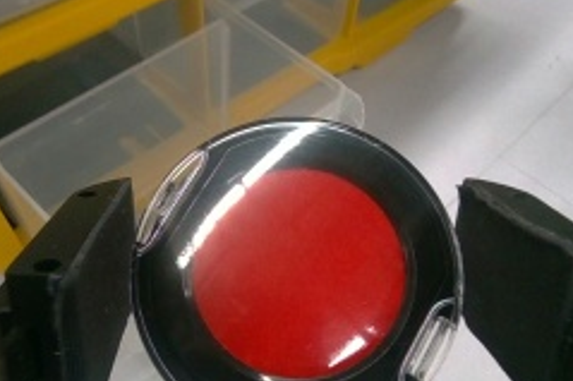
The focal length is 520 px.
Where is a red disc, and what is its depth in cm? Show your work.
Position in the image: (298, 264)
Edge pixels: (192, 274), (403, 274)
Size in pixels = 403 − 192 = 211 px
Real size ≈ 3.6 cm
Depth = focal length × real size / size in pixels = 520 × 3.6 / 211 = 8.9 cm
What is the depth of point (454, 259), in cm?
8.9
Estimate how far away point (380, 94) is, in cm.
35.3
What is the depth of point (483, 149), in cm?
33.2
